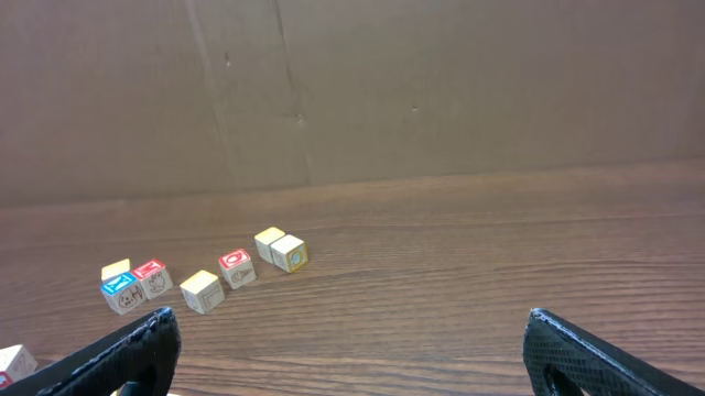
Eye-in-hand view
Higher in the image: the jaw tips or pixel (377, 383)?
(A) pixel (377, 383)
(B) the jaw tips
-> B
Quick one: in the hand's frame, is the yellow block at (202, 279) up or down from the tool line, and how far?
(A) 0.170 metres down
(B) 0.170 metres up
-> A
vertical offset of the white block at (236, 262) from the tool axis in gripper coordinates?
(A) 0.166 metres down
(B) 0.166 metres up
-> A
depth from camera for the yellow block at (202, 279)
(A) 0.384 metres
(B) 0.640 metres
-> A
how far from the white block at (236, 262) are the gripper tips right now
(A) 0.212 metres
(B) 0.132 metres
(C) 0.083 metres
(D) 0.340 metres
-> D
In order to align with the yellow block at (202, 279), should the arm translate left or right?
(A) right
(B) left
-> B
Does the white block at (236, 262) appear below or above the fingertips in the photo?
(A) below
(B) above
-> B
